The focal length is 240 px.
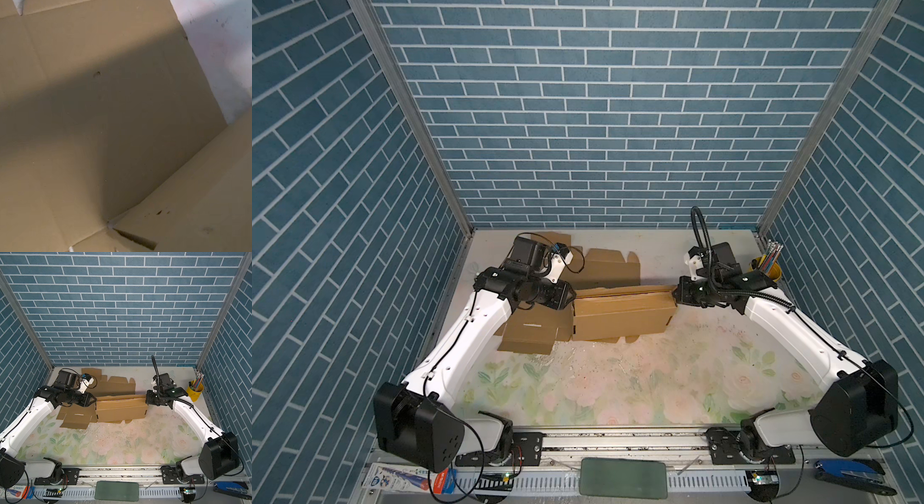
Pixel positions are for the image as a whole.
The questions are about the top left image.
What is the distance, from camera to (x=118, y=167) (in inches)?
11.89

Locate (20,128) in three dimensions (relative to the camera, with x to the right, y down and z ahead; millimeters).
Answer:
(-123, 5, 301)

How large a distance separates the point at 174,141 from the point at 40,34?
219mm

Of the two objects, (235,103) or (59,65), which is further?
(235,103)

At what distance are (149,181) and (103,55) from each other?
0.17 m

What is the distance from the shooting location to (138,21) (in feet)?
1.19

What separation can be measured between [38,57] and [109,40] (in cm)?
9.5

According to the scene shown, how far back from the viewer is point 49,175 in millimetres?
290

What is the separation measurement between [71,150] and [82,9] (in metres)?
0.18

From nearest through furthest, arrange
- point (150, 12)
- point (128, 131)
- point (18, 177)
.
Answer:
point (18, 177) < point (128, 131) < point (150, 12)

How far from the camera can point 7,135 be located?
0.30m

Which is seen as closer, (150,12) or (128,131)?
(128,131)

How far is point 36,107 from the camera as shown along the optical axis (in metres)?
0.31

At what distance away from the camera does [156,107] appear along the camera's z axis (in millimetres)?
330

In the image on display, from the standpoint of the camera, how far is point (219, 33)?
1.253ft

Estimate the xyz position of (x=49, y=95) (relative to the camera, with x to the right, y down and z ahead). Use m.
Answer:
(-0.093, -0.033, 0.316)

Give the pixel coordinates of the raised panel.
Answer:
[247,177]

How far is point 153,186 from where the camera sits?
30.0 centimetres
